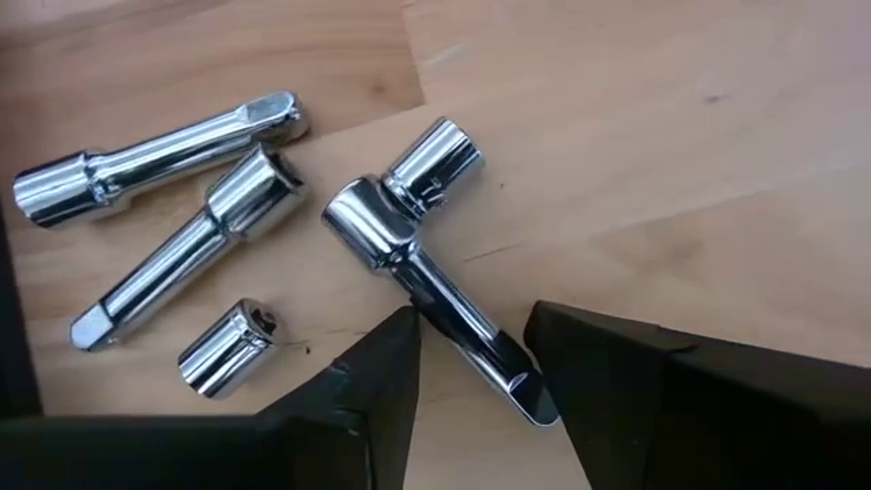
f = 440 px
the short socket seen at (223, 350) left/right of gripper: left
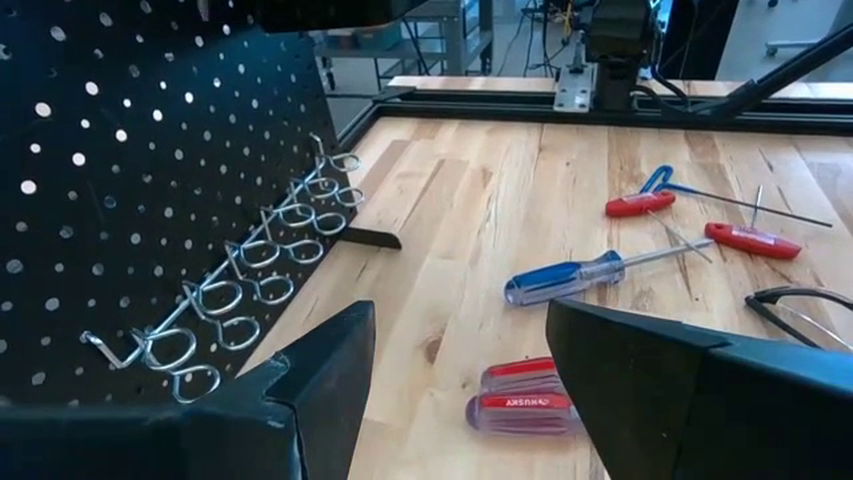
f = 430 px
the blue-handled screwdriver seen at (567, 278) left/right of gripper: right
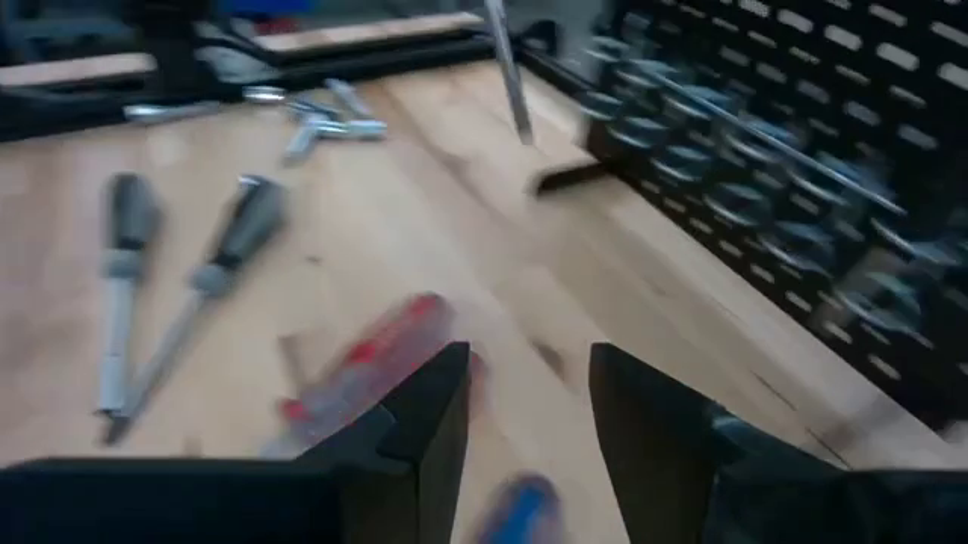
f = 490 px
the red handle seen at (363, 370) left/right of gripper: left
